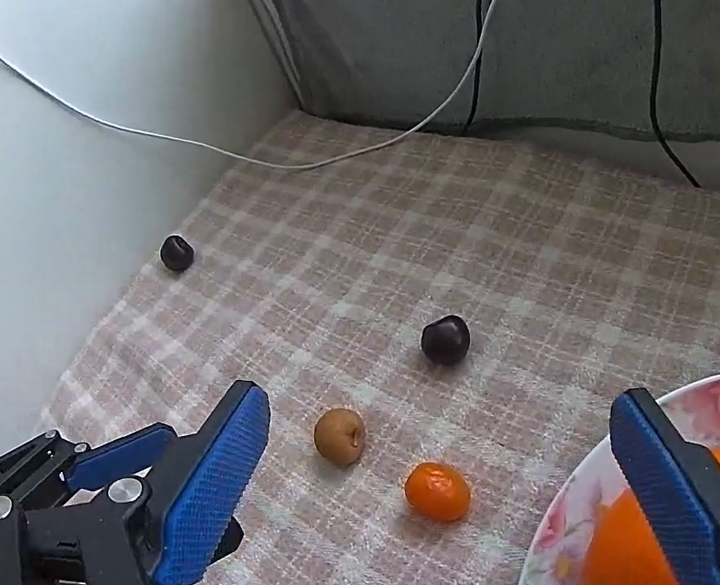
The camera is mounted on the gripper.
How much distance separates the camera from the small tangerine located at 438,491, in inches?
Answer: 7.5
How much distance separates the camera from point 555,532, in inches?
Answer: 5.9
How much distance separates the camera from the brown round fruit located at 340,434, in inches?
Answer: 8.9
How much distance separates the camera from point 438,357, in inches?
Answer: 9.5
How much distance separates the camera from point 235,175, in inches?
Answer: 17.0
